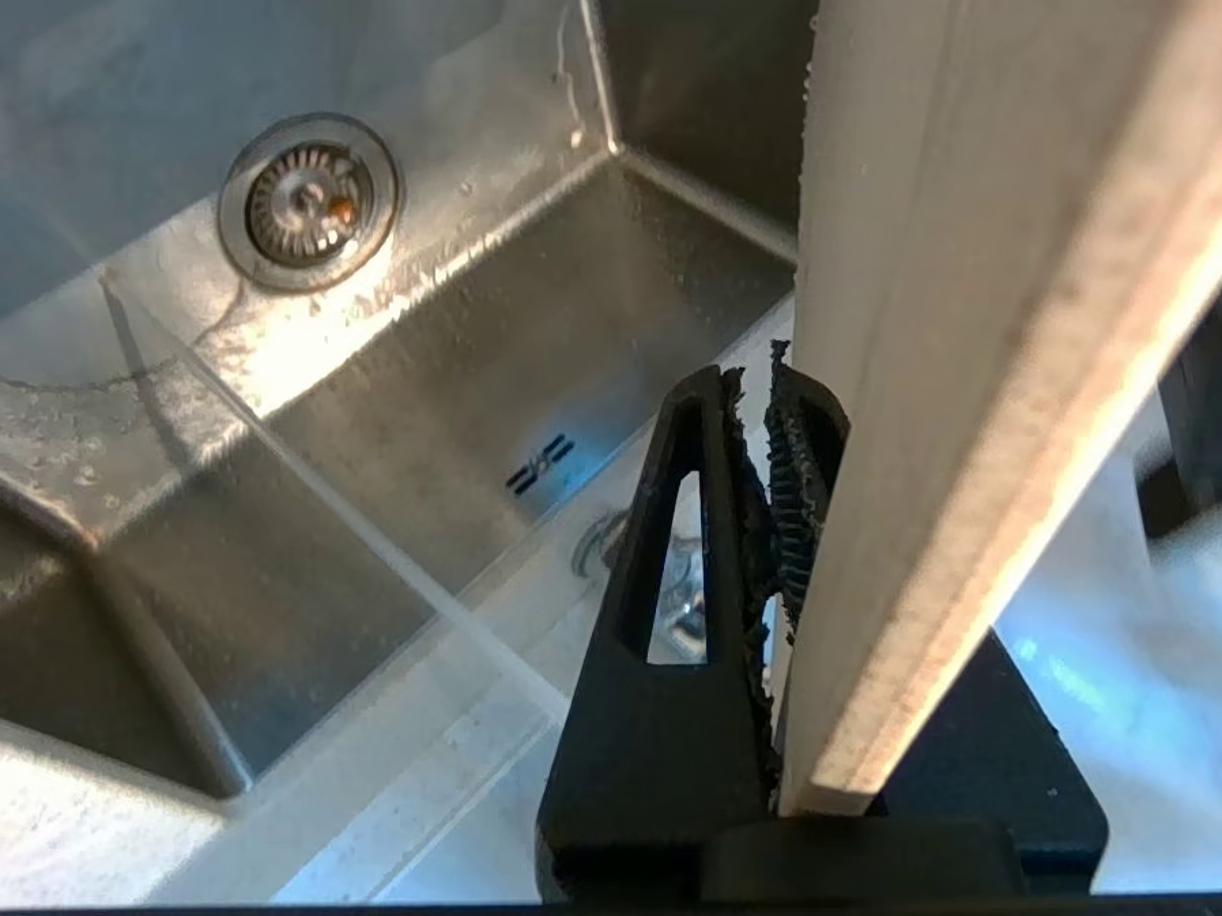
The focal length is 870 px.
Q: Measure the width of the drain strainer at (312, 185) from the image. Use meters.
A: 0.117 meters
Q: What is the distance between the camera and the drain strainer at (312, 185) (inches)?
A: 20.9 inches
